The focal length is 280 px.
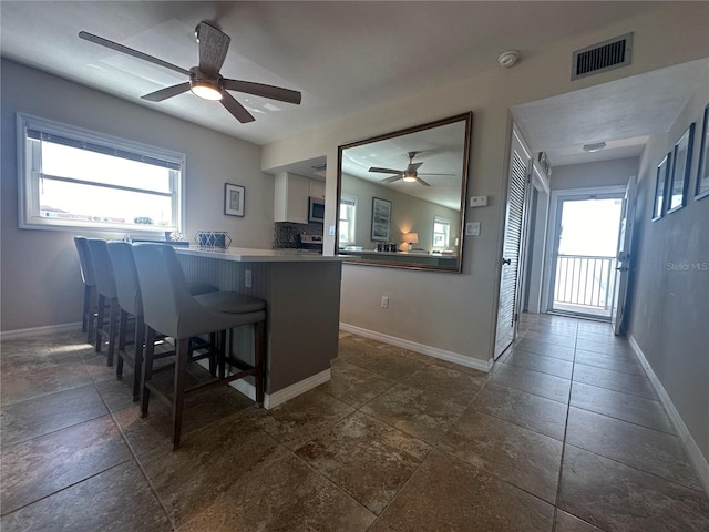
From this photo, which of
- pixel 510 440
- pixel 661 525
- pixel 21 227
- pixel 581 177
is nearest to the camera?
pixel 661 525

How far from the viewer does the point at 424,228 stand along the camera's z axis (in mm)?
2865

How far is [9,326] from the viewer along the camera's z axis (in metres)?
2.68

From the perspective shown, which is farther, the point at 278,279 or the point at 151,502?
the point at 278,279

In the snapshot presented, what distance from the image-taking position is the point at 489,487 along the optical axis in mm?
1210

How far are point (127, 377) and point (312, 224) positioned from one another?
358 cm

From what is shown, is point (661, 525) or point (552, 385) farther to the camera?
point (552, 385)

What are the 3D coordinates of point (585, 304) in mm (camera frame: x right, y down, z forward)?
(4252, 703, 5199)

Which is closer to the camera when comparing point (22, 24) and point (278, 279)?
point (278, 279)

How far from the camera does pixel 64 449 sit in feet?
4.34

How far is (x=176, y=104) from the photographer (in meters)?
3.19

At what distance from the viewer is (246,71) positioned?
8.25 ft

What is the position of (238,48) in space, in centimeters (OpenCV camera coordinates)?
(-90, -170, 221)

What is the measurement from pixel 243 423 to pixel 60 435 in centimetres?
87

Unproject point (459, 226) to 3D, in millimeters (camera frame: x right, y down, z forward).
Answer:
(932, -350, 2514)

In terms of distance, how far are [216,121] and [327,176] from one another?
63.1 inches

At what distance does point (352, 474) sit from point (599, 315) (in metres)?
5.27

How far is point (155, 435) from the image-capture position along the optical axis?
4.75 ft

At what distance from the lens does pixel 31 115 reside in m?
2.63

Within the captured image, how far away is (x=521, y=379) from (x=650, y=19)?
2497 millimetres

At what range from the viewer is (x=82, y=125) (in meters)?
2.91

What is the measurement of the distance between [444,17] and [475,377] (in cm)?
257

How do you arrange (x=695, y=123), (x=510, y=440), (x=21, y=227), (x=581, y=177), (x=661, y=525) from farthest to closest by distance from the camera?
(x=581, y=177), (x=21, y=227), (x=695, y=123), (x=510, y=440), (x=661, y=525)
